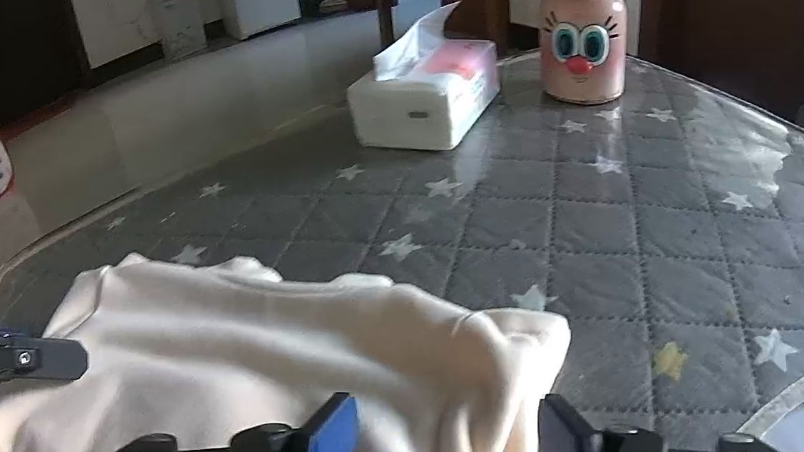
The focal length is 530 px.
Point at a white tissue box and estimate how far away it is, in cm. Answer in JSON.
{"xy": [424, 96], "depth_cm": 37.7}
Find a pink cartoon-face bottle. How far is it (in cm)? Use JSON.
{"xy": [581, 25], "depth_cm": 41.3}
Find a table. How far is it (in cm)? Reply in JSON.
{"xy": [696, 224], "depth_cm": 31.6}
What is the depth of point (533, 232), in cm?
32.1
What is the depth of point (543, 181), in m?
0.364
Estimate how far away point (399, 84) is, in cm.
37.9
